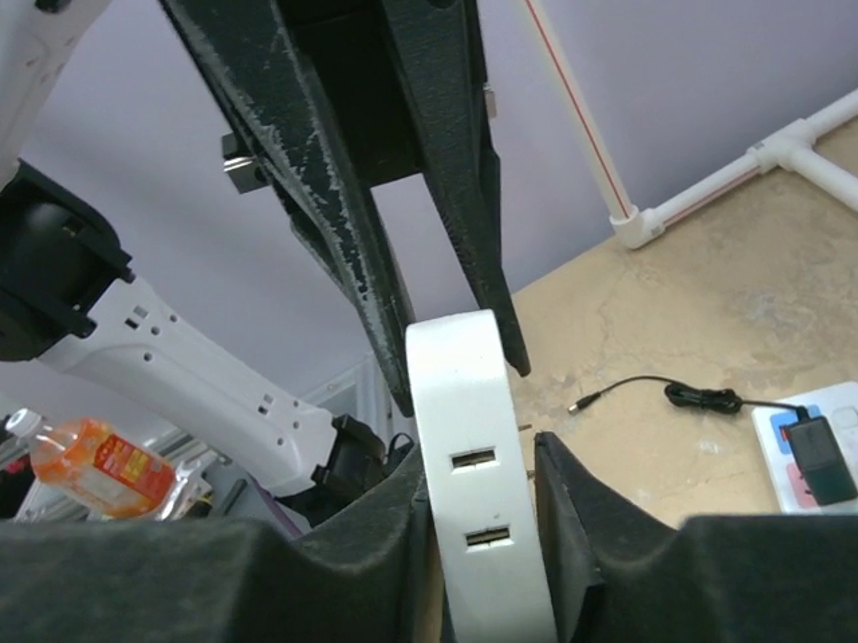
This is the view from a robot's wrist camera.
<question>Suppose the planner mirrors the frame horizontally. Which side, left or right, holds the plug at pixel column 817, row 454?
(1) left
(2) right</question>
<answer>1</answer>
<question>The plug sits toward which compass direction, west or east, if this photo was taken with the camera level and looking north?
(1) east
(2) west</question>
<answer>1</answer>
